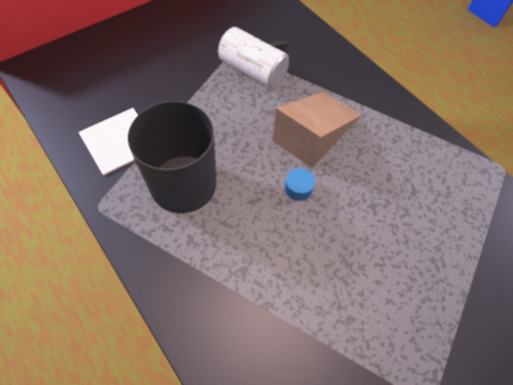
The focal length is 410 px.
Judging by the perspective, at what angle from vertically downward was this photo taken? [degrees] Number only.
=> 30
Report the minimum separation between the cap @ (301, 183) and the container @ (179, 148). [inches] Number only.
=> 4.3
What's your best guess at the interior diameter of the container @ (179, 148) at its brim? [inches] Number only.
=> 4.4
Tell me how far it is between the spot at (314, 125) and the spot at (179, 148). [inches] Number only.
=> 8.6
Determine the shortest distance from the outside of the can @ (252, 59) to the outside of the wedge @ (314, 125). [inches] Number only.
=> 2.8
